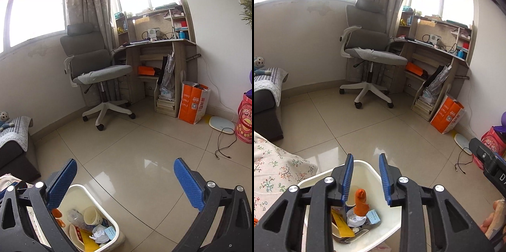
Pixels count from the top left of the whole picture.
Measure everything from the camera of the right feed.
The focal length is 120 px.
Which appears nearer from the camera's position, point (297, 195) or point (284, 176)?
point (297, 195)

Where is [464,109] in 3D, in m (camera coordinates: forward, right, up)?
(1.022, 0.896, 0.175)

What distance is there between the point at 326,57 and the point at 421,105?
109.1 centimetres

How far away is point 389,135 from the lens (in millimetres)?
851

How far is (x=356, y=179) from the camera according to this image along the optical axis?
1.120 feet

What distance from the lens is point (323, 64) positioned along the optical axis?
1024 millimetres

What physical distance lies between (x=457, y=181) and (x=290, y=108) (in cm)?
143.9

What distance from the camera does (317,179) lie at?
0.246 metres

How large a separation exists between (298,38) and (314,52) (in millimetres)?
246

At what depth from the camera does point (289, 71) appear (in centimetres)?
80.5

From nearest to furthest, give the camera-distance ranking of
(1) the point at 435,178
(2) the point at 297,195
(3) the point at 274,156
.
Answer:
1. (2) the point at 297,195
2. (3) the point at 274,156
3. (1) the point at 435,178

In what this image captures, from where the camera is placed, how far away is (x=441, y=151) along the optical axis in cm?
83.9

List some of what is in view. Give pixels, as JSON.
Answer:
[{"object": "white bin", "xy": [314, 179]}, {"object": "orange peel", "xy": [361, 203]}]

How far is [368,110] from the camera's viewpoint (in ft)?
3.399

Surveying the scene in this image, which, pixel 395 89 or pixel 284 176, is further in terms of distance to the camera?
pixel 395 89

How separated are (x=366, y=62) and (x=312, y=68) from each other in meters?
0.579

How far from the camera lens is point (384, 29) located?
3.273 ft

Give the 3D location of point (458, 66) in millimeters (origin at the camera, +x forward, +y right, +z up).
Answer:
(953, 861, 622)
